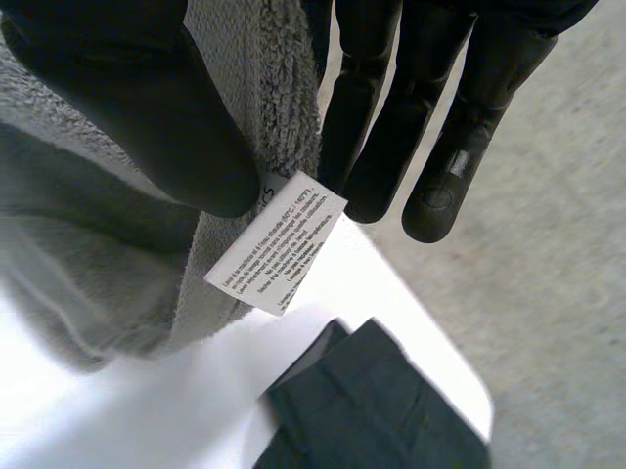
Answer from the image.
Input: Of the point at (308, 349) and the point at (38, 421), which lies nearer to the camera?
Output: the point at (38, 421)
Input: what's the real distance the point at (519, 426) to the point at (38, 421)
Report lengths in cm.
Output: approx. 71.7 centimeters
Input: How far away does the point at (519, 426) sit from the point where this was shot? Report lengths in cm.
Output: approx. 66.4 centimeters
